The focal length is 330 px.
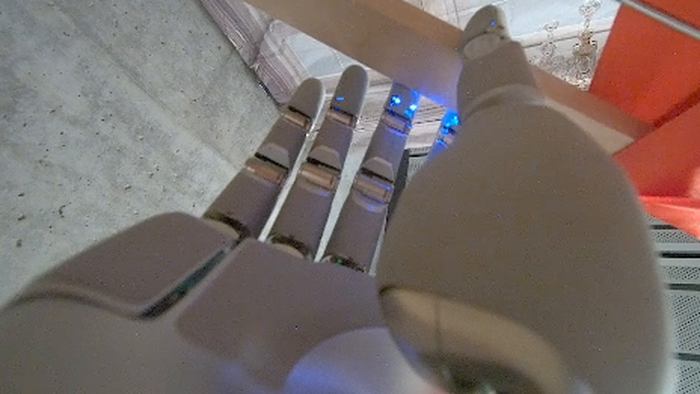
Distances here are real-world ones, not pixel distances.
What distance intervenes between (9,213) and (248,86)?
0.492 metres

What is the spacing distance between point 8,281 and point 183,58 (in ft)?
1.394

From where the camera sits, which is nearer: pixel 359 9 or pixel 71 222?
pixel 359 9

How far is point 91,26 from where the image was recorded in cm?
54.1

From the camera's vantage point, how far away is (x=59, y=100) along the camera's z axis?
0.507 metres

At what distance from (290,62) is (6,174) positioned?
47.2cm

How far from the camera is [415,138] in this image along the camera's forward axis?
80.6 cm

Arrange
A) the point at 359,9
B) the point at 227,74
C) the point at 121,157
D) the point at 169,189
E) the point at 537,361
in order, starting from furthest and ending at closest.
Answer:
the point at 227,74 → the point at 169,189 → the point at 121,157 → the point at 359,9 → the point at 537,361

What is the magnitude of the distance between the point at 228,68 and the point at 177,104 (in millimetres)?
165

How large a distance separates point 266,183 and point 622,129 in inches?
5.44

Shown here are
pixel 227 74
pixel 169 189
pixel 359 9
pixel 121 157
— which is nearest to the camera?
pixel 359 9

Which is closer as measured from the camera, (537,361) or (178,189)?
(537,361)

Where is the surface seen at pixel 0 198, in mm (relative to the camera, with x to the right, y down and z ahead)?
(-430, 0, 455)

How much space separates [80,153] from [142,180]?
0.095m

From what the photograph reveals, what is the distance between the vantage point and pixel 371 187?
13.0cm

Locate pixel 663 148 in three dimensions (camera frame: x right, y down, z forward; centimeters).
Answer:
(12.2, -1.7, 12.0)

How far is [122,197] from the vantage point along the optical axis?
0.578 m

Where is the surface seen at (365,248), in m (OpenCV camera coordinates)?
(0.006, 0.016, 0.116)

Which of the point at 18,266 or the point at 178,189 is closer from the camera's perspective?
the point at 18,266

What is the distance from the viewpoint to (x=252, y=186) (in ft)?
0.364

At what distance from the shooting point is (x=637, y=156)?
0.410 feet

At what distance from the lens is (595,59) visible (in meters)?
0.526

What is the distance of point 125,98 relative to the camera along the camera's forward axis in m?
0.584
